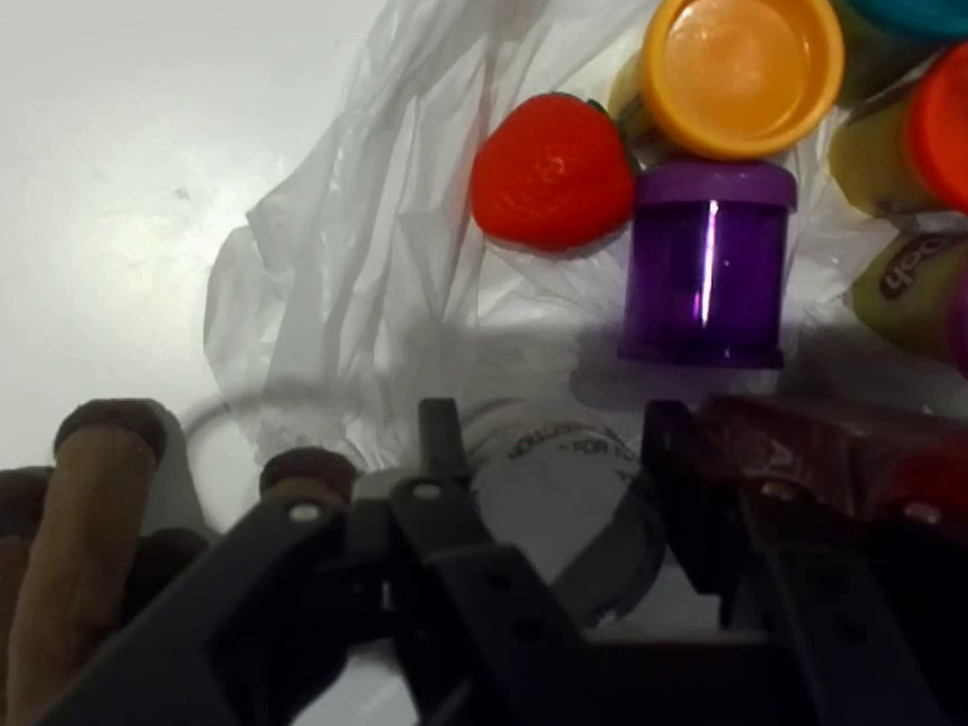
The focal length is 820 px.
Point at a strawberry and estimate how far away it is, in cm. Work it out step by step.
Pixel: (550, 173)
Opposite edges: (469, 194), (627, 154)
Size in the image = sqrt((627 - 469)^2 + (194 - 154)^2) = 163 px
Actual size: about 4.5 cm
Distance from the camera = focal length * actual size / size in the image = 820 * 4.5 / 163 = 22.6 cm
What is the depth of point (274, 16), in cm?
25.6
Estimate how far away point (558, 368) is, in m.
0.262
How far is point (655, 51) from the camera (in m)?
0.210
